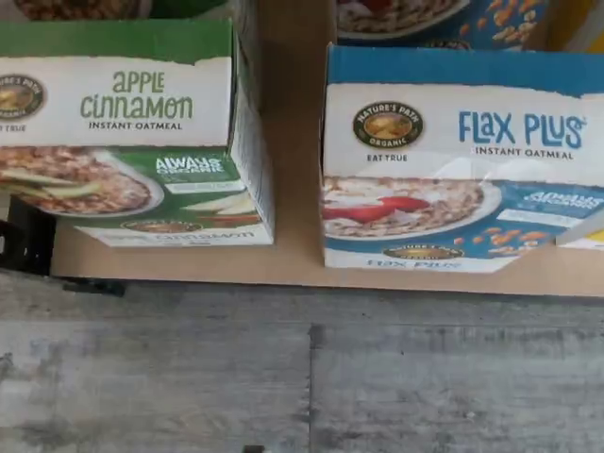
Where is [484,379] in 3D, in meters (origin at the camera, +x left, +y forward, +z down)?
(-0.149, 0.490, 0.122)

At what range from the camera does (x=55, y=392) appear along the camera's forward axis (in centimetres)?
50.6

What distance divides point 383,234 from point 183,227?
5.08 inches

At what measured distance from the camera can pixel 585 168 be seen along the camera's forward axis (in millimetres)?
233

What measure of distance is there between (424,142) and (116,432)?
0.40 metres

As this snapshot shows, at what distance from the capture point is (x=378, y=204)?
0.870ft

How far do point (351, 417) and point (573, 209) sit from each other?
11.77 inches

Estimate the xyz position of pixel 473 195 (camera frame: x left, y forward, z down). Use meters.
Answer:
(-0.072, 0.253, -0.018)

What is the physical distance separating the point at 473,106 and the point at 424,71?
0.084 feet

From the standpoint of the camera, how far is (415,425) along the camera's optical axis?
1.593 feet

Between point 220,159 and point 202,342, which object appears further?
point 202,342

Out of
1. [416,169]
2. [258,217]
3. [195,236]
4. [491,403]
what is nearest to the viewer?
[416,169]

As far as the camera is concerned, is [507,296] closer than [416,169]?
No

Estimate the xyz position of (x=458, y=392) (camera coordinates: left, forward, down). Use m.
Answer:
(-0.127, 0.489, 0.133)

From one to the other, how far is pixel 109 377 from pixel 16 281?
0.411 ft

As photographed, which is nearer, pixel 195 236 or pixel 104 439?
pixel 195 236

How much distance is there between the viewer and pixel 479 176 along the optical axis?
233 millimetres

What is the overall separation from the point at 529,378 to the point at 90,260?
1.230 feet

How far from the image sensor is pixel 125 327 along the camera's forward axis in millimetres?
513

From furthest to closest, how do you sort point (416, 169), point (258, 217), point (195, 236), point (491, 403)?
point (491, 403)
point (195, 236)
point (258, 217)
point (416, 169)

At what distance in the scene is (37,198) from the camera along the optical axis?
0.986 ft

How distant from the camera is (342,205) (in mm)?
265

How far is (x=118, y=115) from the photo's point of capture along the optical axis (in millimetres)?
246
